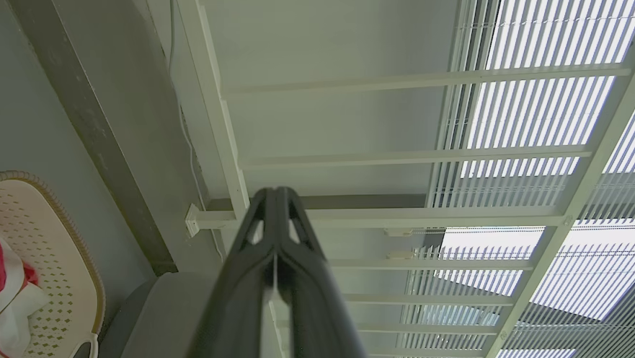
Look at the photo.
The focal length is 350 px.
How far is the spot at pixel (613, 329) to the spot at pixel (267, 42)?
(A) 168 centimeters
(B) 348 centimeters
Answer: A
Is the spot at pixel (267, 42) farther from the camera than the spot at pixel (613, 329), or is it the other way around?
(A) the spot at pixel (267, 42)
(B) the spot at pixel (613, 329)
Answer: B
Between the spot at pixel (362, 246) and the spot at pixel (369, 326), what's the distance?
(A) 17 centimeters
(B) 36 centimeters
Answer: B
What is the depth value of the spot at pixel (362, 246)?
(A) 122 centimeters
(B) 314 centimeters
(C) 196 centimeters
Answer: A
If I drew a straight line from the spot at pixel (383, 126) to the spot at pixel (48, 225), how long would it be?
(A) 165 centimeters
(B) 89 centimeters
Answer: B
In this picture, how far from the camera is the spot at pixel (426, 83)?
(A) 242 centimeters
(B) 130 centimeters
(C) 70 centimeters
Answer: C
